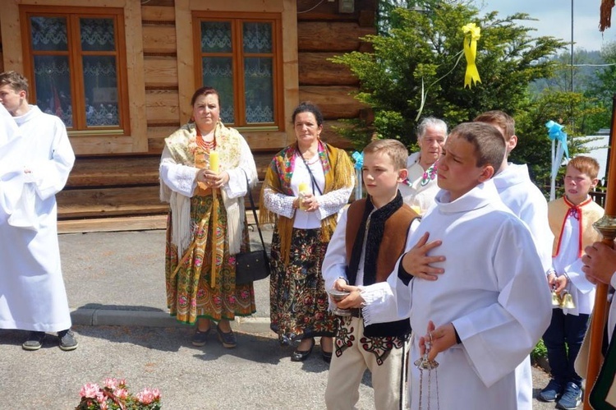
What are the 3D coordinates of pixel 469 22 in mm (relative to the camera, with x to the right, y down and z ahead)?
(1759, -1987, 7238)

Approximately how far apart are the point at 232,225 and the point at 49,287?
1.51m

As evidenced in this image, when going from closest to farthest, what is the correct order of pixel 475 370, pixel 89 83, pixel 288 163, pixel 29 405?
pixel 475 370
pixel 29 405
pixel 288 163
pixel 89 83

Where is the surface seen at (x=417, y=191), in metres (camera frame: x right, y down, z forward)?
(0.74, -0.09, 4.46)

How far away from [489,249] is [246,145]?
332 cm

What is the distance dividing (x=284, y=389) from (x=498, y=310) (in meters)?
2.41

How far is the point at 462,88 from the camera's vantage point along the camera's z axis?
279 inches

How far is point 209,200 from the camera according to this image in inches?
205

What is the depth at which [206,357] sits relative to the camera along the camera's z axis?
508 cm

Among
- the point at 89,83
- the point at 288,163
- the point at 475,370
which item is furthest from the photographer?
the point at 89,83

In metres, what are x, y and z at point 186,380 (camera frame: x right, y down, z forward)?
(-0.85, 1.22, 4.65)

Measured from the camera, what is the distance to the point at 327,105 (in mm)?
9500

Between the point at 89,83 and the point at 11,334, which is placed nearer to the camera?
the point at 11,334

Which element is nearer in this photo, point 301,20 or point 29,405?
point 29,405

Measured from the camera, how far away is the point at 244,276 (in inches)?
204

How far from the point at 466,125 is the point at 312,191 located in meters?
2.36

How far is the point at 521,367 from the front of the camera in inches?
117

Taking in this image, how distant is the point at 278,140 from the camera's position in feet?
30.4

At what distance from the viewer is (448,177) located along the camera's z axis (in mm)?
2602

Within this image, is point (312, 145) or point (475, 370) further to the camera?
point (312, 145)

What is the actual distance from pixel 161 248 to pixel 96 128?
1.97 metres

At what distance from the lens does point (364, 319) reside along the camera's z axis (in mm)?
3234

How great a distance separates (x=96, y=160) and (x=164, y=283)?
287 cm
